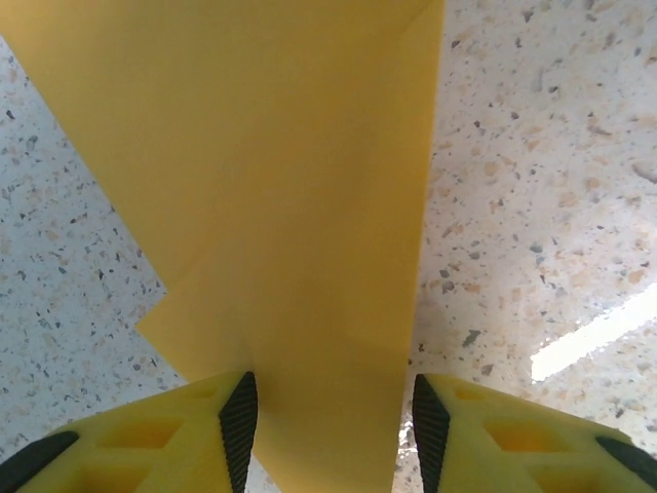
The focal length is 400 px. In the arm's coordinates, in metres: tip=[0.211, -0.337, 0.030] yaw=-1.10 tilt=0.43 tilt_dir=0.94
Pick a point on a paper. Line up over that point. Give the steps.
Paper: at (254, 134)
Spot straight below the gripper: (345, 367)
Gap right in the image ≈ -0.023 m
Gap up in the image ≈ 0.062 m
Image right, in the arm's axes = (cos(yaw), sin(yaw)) = (cos(-1.10), sin(-1.10)) = (0.454, -0.891)
Image up, in the arm's axes = (-sin(yaw), cos(yaw)) = (0.891, 0.454)
Move = gap right × image right + gap up × image up = -0.023 × (0.454, -0.891) + 0.062 × (0.891, 0.454) = (0.045, 0.049) m
Target = tip + move = (0.211, -0.337) + (0.045, 0.049) = (0.256, -0.288) m
Length of the move = √(0.045² + 0.049²) = 0.067 m
Lined up before the move (within 0.02 m)? 0.067 ≥ 0.02, so no
